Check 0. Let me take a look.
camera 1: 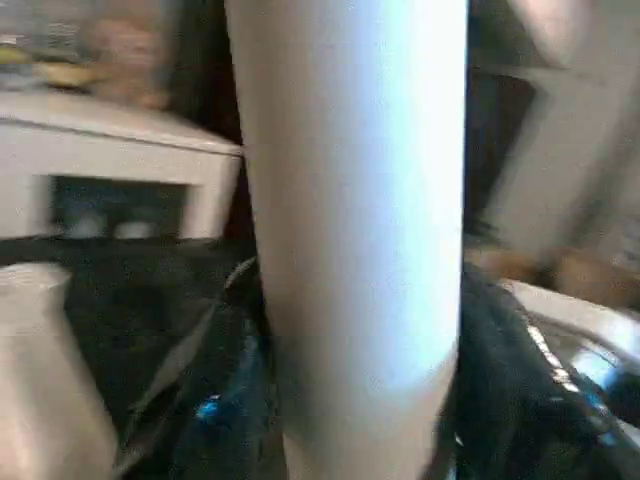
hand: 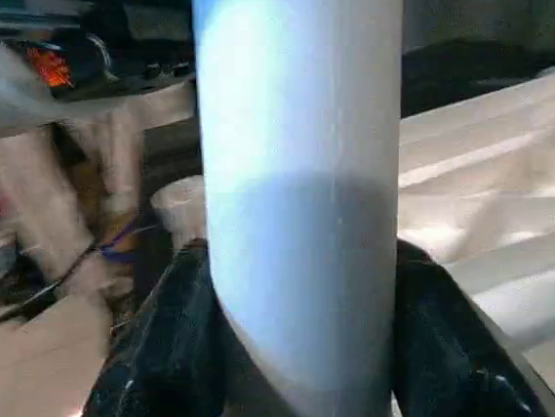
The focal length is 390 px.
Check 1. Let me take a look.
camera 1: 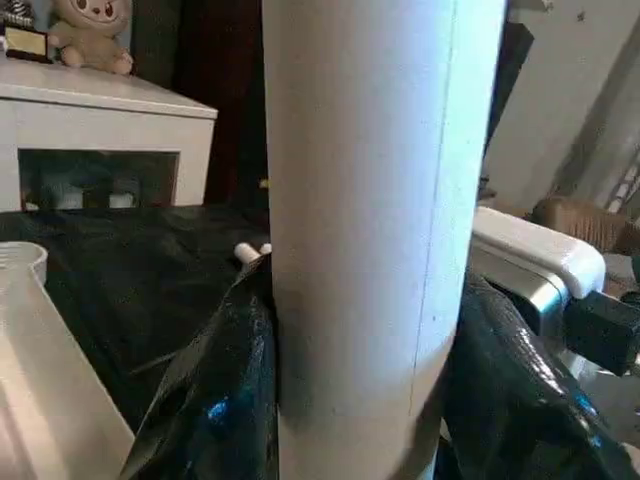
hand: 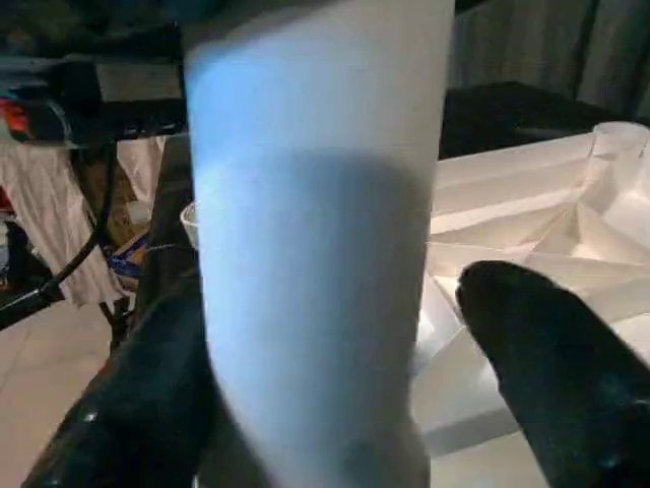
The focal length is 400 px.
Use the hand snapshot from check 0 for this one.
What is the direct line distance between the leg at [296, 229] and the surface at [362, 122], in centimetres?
2.3 cm.
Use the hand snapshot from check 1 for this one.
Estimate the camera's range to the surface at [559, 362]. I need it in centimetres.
6.7 cm.
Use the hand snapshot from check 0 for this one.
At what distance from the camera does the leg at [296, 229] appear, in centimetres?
7.4 cm.
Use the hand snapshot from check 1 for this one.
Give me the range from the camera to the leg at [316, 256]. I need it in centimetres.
5.8 cm.
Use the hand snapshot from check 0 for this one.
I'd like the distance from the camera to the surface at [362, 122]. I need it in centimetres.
7.3 cm.
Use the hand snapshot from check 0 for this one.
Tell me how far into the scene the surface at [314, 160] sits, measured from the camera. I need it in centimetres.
7.2 cm.
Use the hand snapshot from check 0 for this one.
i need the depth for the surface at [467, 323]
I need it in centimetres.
7.0 cm.
